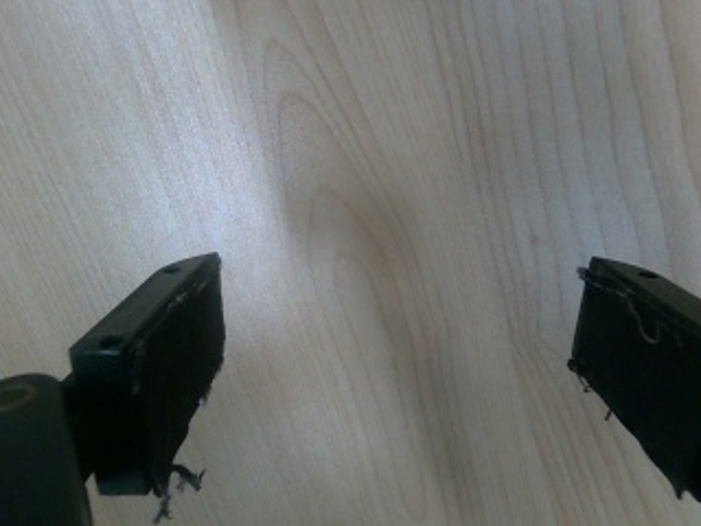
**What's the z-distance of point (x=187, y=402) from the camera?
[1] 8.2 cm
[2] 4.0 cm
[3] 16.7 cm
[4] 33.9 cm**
1

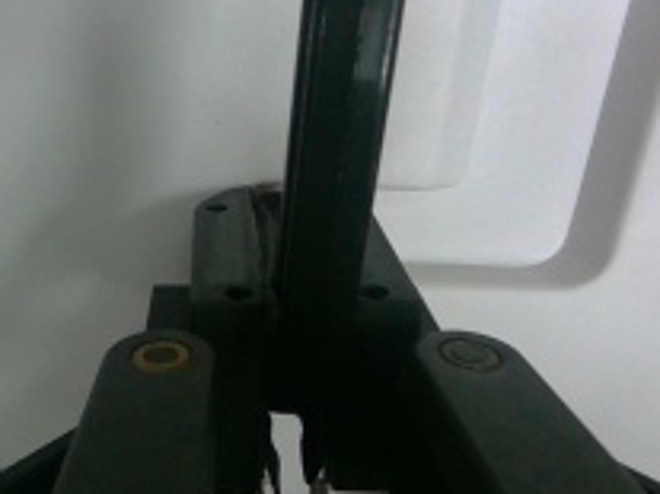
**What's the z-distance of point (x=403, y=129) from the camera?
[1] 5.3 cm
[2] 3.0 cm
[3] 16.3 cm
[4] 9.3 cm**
4

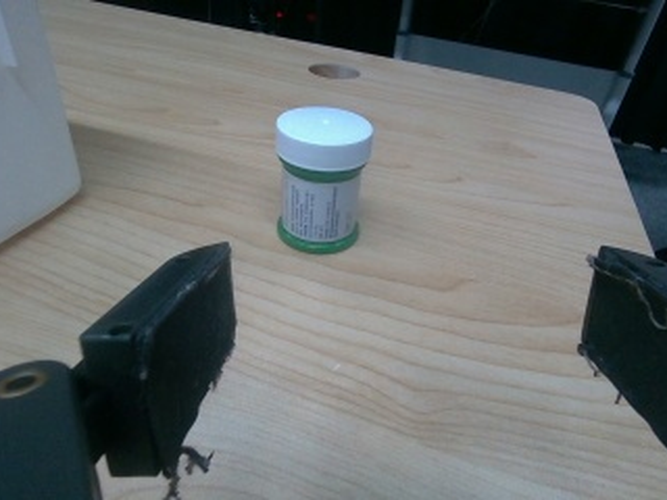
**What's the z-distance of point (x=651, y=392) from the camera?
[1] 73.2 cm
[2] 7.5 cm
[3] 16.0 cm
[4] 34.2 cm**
2

